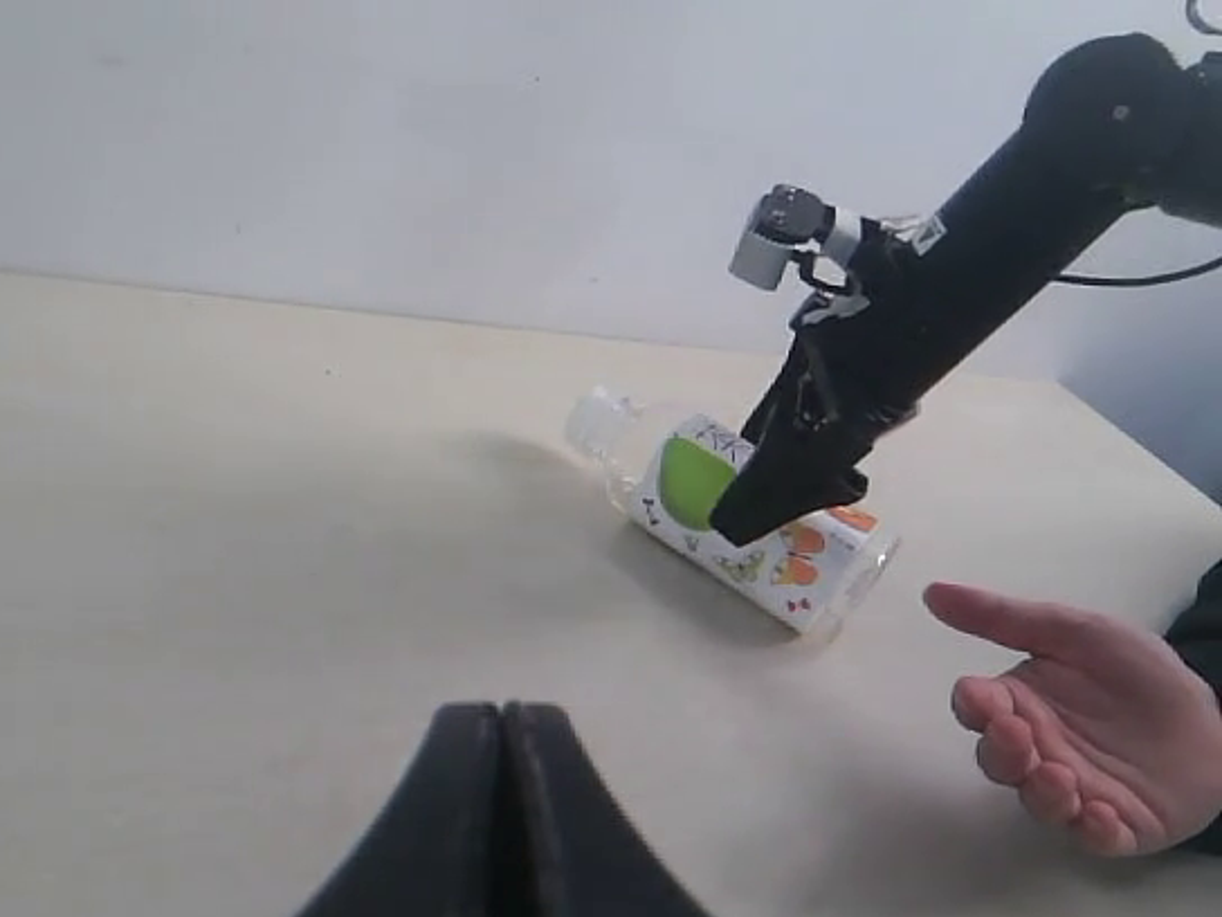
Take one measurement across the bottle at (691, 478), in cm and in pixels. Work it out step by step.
Actual span ≈ 19.0 cm
Edges: (580, 403), (865, 595)
Apparent span = √((865 − 580)² + (595 − 403)²) = 344 px
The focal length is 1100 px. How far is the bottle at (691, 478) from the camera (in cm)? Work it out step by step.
Depth = focal length × actual span ÷ apparent span = 1100 × 19.0 ÷ 344 = 60.8 cm
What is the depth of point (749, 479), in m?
0.525
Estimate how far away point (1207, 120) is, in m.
0.392
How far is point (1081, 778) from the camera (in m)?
0.426
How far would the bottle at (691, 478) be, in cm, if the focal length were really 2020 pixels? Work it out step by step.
Depth = focal length × actual span ÷ apparent span = 2020 × 19.0 ÷ 344 = 111.6 cm
